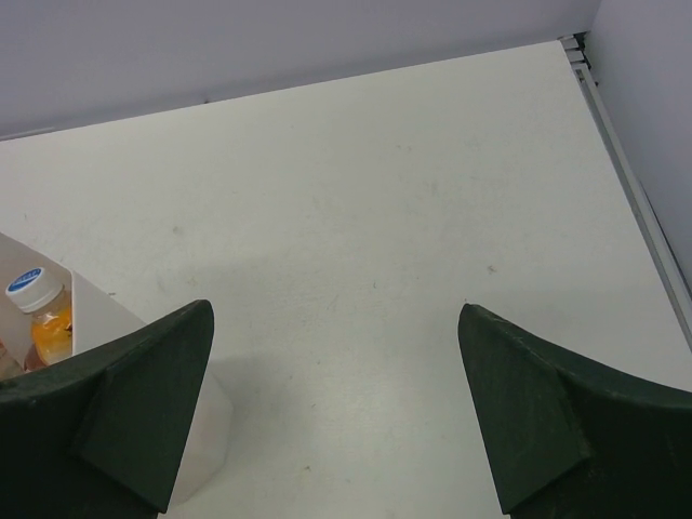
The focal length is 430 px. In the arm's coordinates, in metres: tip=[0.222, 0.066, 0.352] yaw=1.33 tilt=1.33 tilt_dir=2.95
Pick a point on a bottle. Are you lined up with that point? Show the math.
Bottle: at (37, 292)
Spot straight below the gripper: (401, 418)
Offset right in the picture ≈ -0.237 m
Offset up in the picture ≈ 0.061 m
Picture right, in the arm's axes = (cos(yaw), sin(yaw)) = (cos(1.33), sin(1.33)) = (0.238, 0.971)
Picture up, in the arm's axes = (-sin(yaw), cos(yaw)) = (-0.971, 0.238)
Move = offset right * picture right + offset up * picture up = -0.237 * (0.238, 0.971) + 0.061 * (-0.971, 0.238) = (-0.116, -0.216) m
New position = tip + move = (0.222, 0.066) + (-0.116, -0.216) = (0.106, -0.150) m
Distance to move = sqrt((-0.116)^2 + (-0.216)^2) = 0.245 m
Lined up (within 0.02 m)? 0.245 >= 0.02, so no
